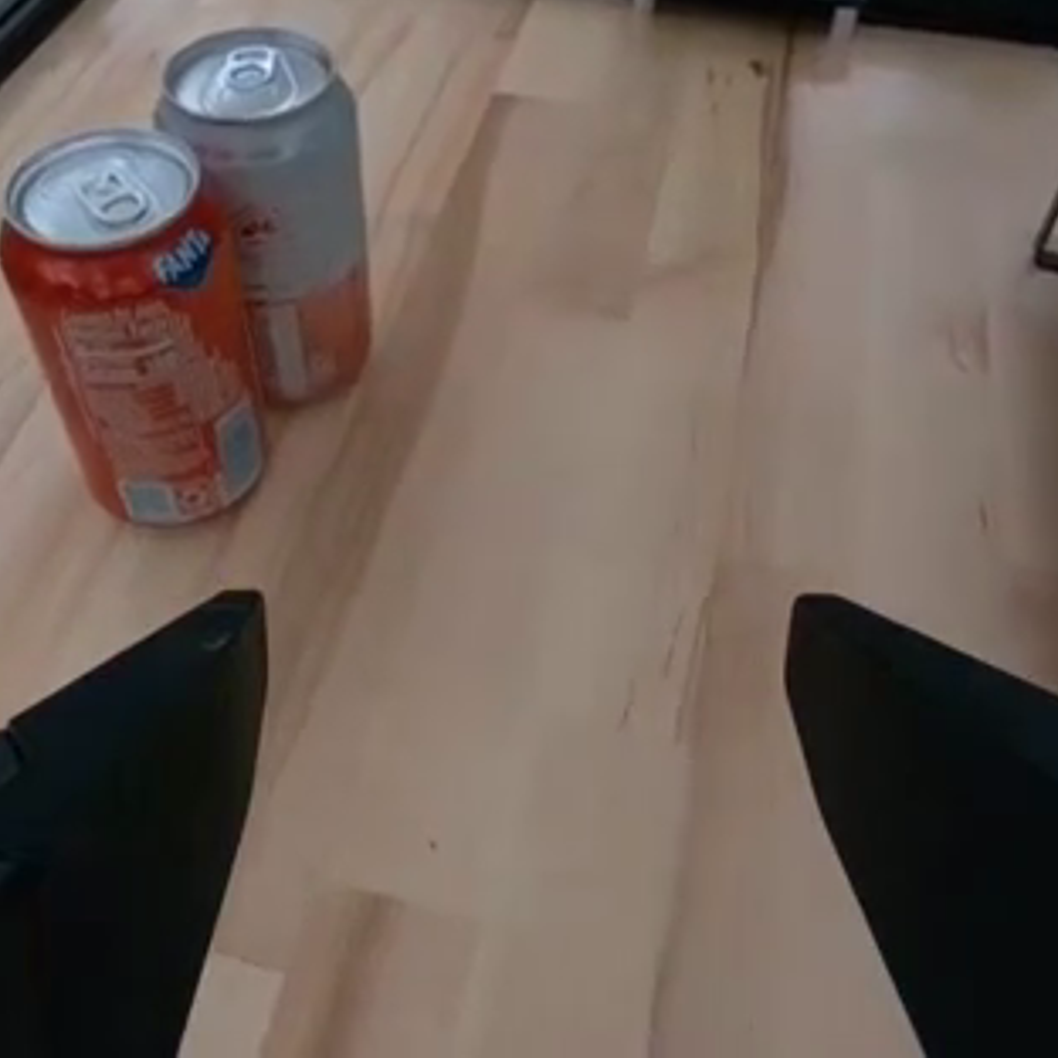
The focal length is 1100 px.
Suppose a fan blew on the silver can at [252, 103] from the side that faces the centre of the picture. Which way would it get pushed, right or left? left
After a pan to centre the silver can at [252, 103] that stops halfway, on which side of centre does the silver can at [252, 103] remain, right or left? left
